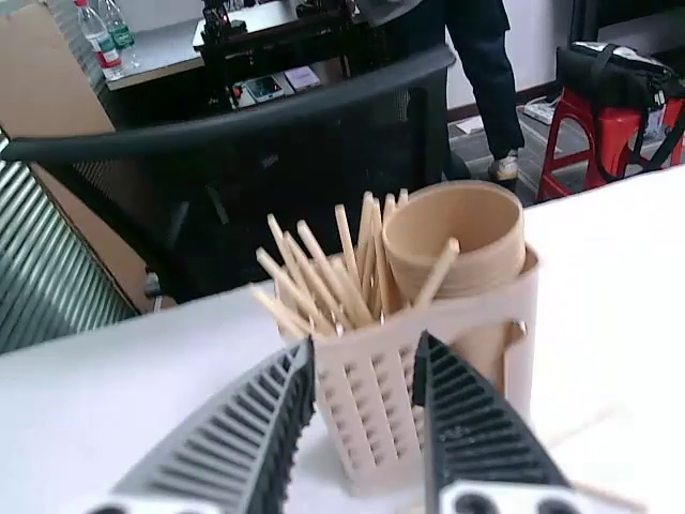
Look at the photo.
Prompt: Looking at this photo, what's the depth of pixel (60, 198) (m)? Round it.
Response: approximately 1.03 m

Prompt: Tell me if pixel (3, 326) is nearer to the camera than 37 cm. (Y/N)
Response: N

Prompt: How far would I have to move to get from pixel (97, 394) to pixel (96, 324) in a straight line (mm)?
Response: approximately 712 mm

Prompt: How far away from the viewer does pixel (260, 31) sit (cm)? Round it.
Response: approximately 139 cm

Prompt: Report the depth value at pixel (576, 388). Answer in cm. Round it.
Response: approximately 36 cm

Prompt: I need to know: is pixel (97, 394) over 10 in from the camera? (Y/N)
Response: Y

